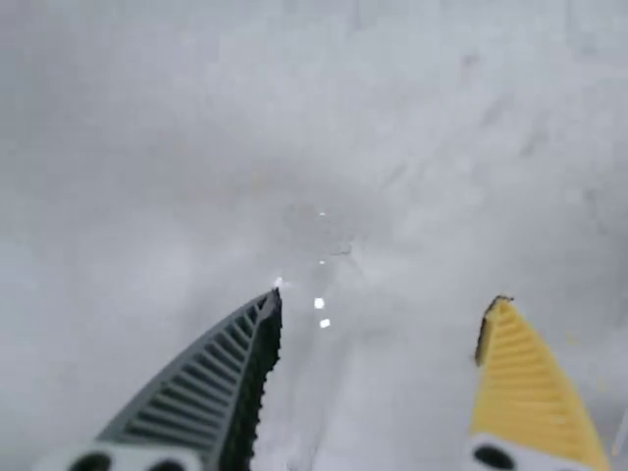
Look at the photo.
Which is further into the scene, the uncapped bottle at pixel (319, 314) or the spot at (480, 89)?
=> the uncapped bottle at pixel (319, 314)
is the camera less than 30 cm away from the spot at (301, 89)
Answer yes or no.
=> yes
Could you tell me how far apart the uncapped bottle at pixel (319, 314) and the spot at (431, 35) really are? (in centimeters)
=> 10.5 cm
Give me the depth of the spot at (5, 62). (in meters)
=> 0.136 m
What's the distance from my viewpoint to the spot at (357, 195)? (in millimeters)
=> 154 mm
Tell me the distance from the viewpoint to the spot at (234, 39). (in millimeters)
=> 133 mm
